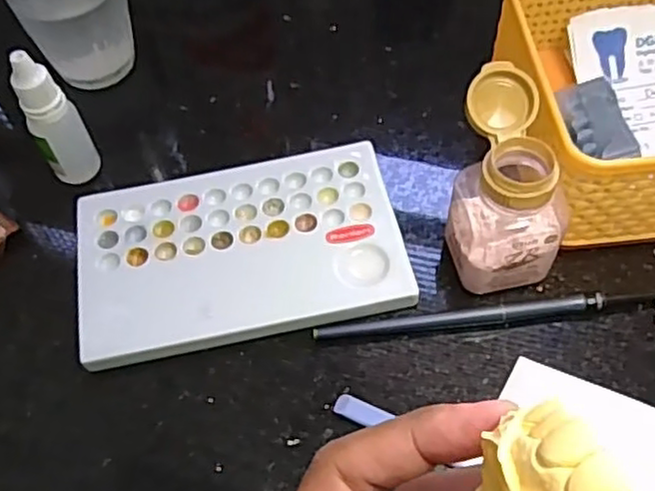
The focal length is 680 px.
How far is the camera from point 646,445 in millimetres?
267

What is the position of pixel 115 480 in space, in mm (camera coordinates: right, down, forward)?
(-89, 99, 275)

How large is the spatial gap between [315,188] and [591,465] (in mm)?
242

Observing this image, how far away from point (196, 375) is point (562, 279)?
0.176 m

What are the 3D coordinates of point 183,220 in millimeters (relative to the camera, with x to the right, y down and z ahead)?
(-72, -11, 337)

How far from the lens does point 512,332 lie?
12.06 inches

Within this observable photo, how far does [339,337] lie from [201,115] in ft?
1.468

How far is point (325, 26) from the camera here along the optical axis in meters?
0.595

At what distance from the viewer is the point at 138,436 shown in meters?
0.285

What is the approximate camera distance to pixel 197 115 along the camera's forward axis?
696mm

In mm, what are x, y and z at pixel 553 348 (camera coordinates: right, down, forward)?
(100, 47, 302)

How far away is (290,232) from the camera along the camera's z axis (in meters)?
0.331

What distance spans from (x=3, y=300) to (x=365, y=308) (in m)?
0.176

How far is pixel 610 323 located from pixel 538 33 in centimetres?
16.5

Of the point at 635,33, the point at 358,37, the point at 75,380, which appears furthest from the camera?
the point at 358,37

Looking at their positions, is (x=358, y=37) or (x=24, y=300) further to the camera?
(x=358, y=37)

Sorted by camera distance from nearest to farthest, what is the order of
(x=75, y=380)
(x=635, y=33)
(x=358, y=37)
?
1. (x=75, y=380)
2. (x=635, y=33)
3. (x=358, y=37)

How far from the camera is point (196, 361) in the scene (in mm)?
303

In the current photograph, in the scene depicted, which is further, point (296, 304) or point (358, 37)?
point (358, 37)

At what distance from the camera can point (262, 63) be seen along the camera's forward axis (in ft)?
2.317

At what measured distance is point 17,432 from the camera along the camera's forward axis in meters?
0.291

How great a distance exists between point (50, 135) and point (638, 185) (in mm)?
270
